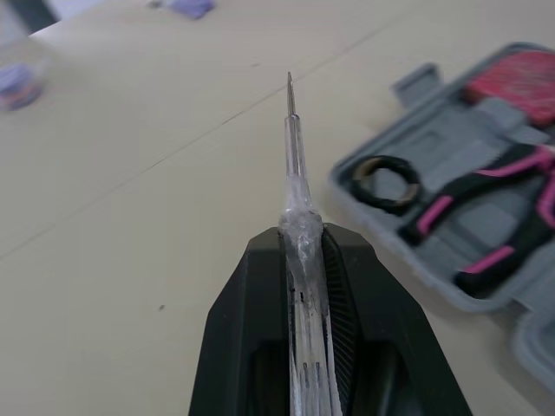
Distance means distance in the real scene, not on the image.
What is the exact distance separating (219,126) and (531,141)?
0.23m

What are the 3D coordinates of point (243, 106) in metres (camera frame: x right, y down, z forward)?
(-0.031, -0.094, 0.311)

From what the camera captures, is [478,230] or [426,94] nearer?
[478,230]

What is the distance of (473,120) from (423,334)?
0.22 meters

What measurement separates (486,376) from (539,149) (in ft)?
0.44

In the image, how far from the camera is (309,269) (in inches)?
3.56

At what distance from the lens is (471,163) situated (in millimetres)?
213

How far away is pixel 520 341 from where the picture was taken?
0.479 feet

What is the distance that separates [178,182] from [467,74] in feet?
0.76

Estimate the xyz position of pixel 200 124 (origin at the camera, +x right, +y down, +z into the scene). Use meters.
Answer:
(-0.069, -0.077, 0.308)

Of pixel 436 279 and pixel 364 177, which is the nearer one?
pixel 436 279

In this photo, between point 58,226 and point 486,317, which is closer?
point 486,317

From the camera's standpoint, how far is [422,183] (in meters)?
0.21

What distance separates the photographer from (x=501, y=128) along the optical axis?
222mm

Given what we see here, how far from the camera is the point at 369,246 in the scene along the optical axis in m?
0.08

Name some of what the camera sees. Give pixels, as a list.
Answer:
- clear screwdriver [295, 165]

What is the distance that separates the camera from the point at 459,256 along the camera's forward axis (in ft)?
0.59

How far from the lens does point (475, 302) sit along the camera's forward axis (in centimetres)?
15.9
